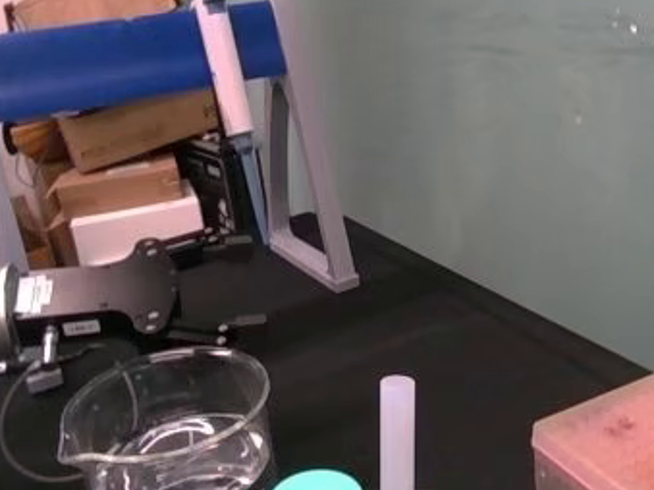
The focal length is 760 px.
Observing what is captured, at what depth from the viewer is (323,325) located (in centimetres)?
66.2

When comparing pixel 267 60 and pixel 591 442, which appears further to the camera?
pixel 267 60

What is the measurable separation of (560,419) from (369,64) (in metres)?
0.993

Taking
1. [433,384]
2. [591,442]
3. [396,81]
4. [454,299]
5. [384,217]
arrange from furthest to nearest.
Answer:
[384,217] > [396,81] > [454,299] > [433,384] > [591,442]

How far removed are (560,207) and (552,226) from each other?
3.5cm

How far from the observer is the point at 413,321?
0.646 metres

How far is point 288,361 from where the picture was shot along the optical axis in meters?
0.606

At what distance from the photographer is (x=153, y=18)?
2.093 ft

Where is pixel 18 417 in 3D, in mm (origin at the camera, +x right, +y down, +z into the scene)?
(-231, 130, 575)

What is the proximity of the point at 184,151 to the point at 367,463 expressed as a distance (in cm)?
159.0

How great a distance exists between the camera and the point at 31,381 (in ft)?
1.966

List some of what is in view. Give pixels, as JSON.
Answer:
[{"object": "rod", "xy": [398, 442]}]

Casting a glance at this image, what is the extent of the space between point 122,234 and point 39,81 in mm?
1197

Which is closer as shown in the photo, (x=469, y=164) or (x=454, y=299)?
(x=454, y=299)

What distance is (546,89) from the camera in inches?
36.93

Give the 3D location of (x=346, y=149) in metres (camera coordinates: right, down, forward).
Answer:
(0.038, -0.185, 1.472)

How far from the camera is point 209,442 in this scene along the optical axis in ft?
1.017

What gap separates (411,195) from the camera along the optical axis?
130.0 cm
